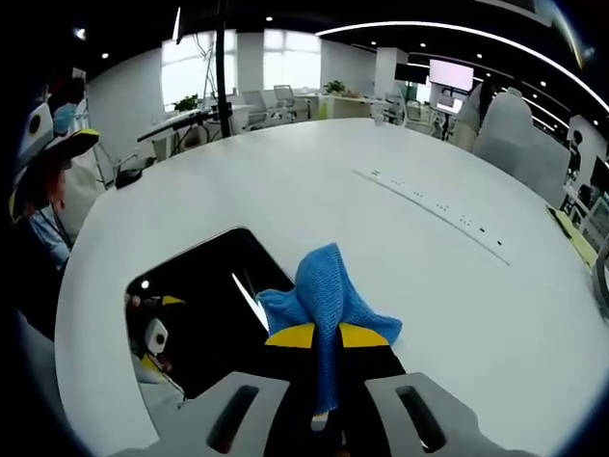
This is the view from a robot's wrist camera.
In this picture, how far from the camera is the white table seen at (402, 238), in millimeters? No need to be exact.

201 mm

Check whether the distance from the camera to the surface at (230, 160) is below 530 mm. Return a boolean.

True

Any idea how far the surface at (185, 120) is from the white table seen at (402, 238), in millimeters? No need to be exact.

691 mm

